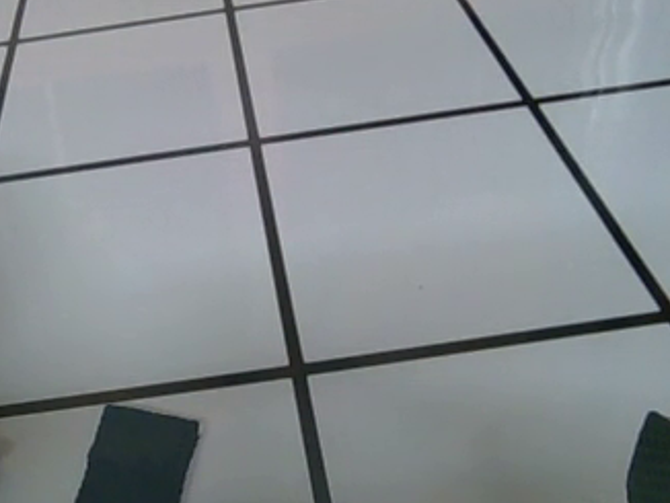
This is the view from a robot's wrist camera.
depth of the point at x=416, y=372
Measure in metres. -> about 0.219 m
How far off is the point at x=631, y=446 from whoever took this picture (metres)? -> about 0.204 m
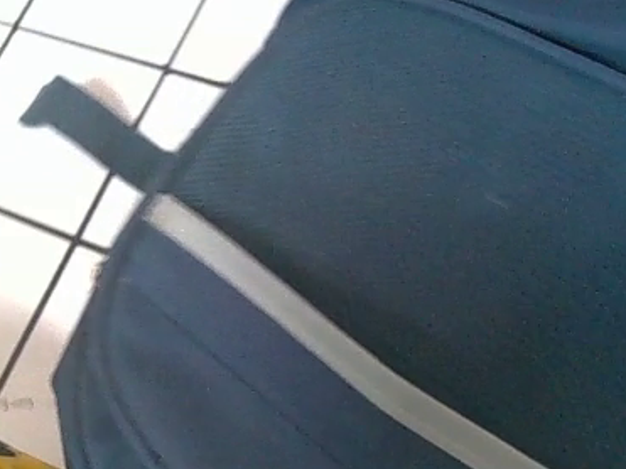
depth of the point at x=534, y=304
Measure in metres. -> about 0.171 m
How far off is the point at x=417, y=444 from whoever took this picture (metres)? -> about 0.161 m
